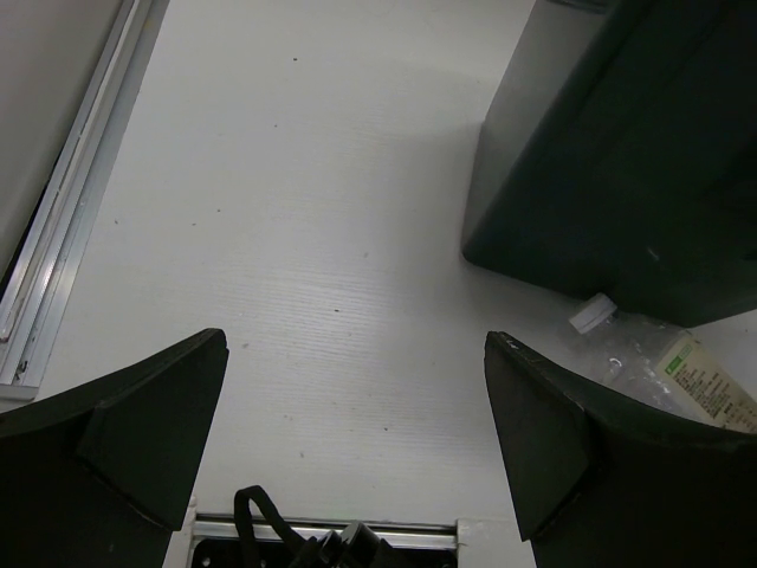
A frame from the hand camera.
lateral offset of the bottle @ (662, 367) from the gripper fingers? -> right by 24.9 centimetres
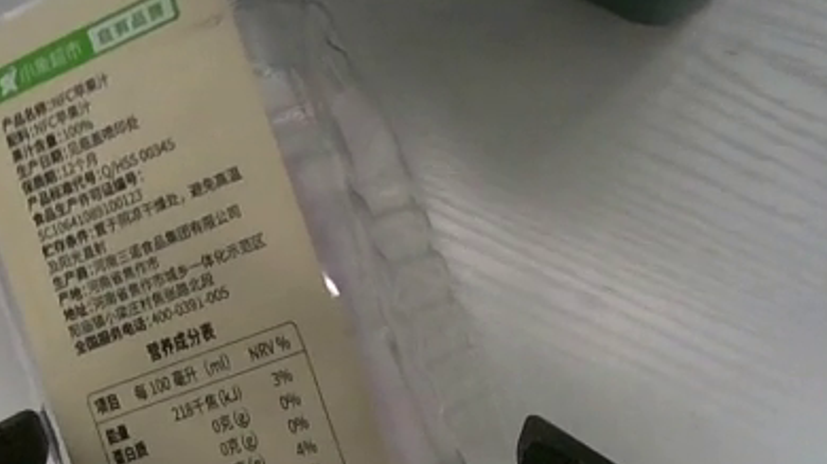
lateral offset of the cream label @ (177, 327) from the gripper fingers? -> left by 1.5 centimetres
